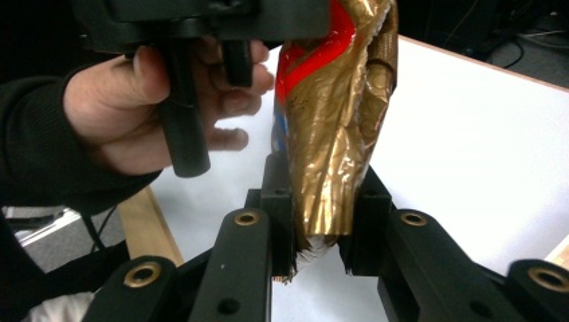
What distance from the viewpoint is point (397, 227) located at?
2.72 inches

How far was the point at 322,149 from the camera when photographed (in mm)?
74

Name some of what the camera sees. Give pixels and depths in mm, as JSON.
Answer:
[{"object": "crinkled foil snack packet", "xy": [336, 126], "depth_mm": 74}]

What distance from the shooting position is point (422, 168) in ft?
1.08

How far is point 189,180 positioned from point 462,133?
346 millimetres

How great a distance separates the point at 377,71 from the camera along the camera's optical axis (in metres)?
0.08

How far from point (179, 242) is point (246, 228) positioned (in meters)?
0.28

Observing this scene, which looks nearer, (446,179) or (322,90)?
(322,90)

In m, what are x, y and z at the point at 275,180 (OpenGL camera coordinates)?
(-0.002, -0.006, -0.083)

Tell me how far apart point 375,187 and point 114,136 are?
0.538 ft

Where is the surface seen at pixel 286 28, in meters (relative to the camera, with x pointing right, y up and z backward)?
(0.001, 0.040, -0.089)

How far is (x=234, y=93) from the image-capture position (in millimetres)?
190

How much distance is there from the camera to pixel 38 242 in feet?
3.92

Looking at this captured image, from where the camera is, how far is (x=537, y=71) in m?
1.42

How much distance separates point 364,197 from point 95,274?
0.43m

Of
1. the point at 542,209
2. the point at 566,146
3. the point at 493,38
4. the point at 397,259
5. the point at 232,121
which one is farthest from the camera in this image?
the point at 493,38

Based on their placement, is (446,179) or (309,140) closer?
(309,140)

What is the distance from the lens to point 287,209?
0.07 meters
